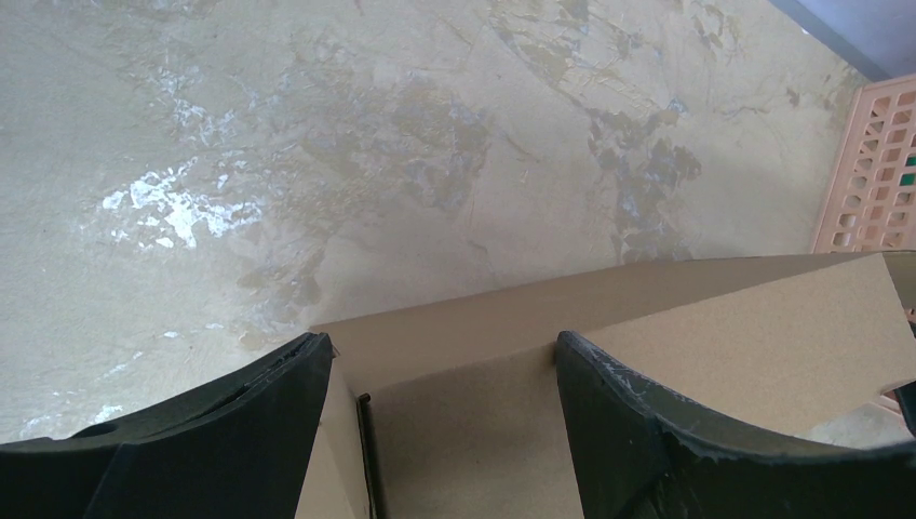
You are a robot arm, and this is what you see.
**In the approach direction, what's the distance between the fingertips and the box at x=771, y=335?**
21 mm from the fingertips.

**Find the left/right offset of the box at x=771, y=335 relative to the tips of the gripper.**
About 130 mm right, I think.

